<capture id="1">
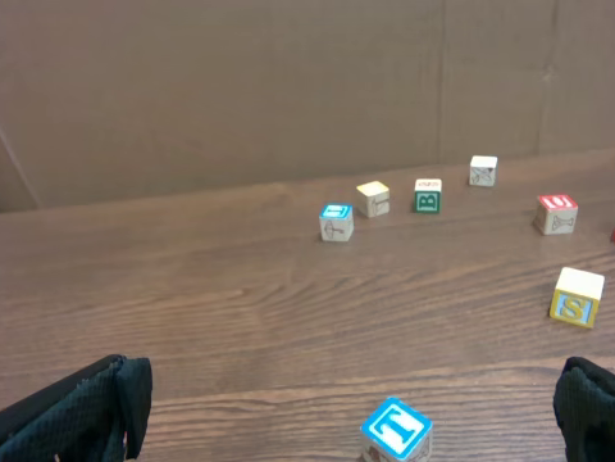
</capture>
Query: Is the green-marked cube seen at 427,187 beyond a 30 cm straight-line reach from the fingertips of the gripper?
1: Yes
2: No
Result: 1
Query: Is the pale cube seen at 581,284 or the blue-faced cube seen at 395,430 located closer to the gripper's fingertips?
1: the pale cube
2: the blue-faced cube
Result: 2
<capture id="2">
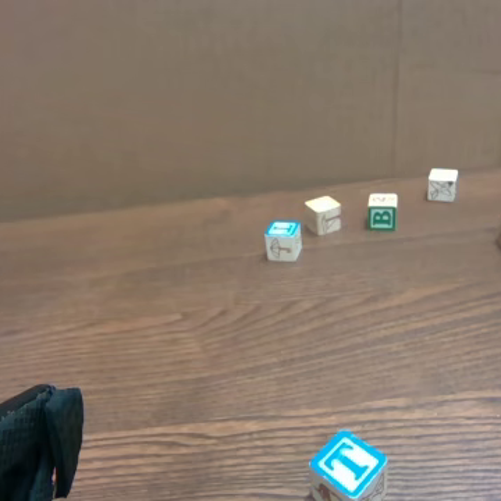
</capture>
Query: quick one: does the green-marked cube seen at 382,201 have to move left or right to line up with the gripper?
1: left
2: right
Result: 1
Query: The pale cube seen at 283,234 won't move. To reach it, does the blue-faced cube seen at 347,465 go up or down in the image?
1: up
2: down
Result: 1
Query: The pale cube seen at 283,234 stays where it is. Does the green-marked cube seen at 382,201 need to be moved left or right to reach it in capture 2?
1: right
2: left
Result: 2
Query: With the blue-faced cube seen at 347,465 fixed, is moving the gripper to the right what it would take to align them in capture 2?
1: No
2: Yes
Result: 2
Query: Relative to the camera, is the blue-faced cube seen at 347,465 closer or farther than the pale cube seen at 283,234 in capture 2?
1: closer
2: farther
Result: 1
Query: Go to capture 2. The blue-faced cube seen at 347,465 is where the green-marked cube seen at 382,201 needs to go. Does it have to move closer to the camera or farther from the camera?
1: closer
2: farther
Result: 1
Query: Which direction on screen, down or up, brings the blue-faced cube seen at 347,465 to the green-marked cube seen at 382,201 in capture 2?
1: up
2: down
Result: 1
